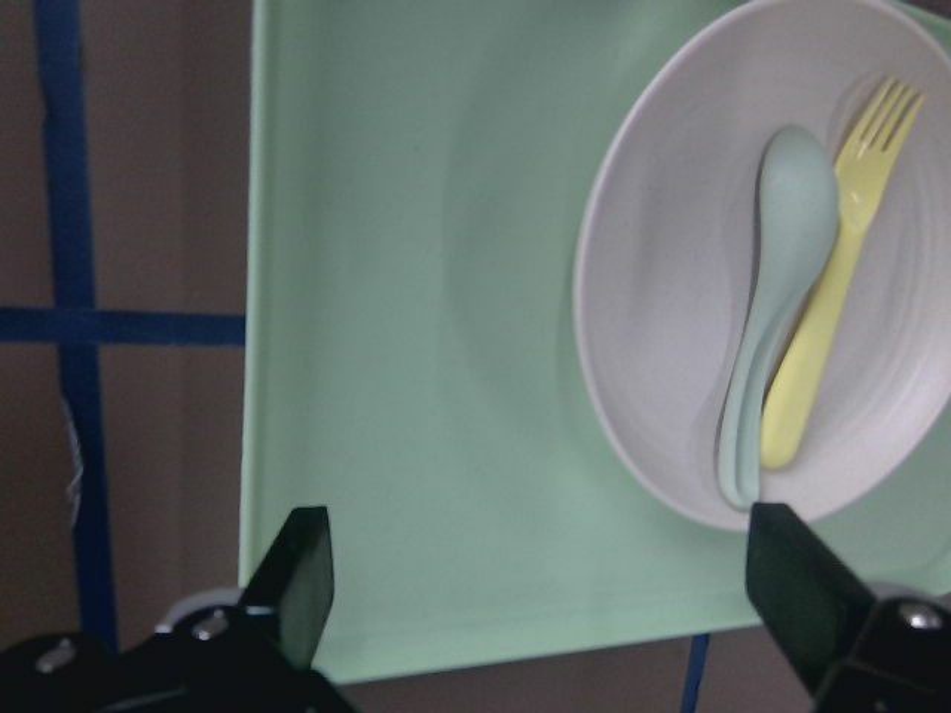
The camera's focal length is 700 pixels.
TCP aim correction toward the handle at 797,379 (meters; positive means right and down): (0.110, -0.003)
lateral move to align with the yellow fork at 870,152 (meters; use signs: + is right): 0.136
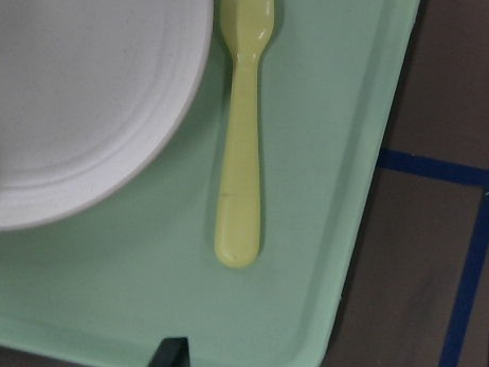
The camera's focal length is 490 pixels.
TCP aim correction toward the handle at 237,232 (meters; positive means right and down): (-0.043, -0.019)
lateral move to align with the yellow fork at 247,10 (meters; positive means right): -0.038
